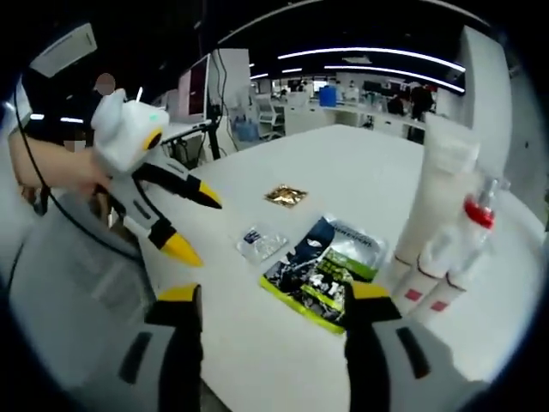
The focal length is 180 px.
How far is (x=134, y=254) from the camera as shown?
0.749 feet

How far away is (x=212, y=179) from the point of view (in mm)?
449

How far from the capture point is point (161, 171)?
0.605ft

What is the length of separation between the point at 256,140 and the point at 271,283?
142.57 inches

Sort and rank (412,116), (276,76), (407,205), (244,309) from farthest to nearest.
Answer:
(276,76) → (412,116) → (407,205) → (244,309)

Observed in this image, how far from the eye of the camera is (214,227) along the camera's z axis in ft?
0.94

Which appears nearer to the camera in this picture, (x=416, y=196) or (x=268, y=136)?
(x=416, y=196)

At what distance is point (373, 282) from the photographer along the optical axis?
17.4 cm

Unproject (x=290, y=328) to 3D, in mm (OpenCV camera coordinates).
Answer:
(17, 122, 148)

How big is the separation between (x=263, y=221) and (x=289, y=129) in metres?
2.90

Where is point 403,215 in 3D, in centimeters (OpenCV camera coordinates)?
(24.1, 1.9, 26.8)

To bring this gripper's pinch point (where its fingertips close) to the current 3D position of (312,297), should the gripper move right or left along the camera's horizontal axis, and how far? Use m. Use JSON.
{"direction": "right", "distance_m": 0.032}

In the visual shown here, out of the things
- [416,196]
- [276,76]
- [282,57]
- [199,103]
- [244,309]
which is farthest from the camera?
[276,76]

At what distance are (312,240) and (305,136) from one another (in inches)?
24.55

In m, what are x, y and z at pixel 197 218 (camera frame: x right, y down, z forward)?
(-0.140, 0.025, 0.314)

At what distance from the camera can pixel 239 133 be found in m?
3.56

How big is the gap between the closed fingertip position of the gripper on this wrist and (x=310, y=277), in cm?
7.9

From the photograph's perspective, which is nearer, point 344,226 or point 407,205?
point 344,226

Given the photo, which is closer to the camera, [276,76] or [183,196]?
[183,196]

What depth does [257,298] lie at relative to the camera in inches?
7.09

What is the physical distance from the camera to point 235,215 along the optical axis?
0.31 m

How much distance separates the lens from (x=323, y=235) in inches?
9.71

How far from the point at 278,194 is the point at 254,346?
0.28 meters

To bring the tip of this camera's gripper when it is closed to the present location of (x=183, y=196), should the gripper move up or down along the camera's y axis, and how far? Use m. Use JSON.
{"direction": "up", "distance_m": 0.066}

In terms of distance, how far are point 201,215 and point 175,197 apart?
12.5 cm

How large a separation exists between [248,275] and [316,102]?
3.33m

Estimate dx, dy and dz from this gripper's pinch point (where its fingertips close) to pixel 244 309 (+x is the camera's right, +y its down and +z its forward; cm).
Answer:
(-4.1, 5.7, 4.1)
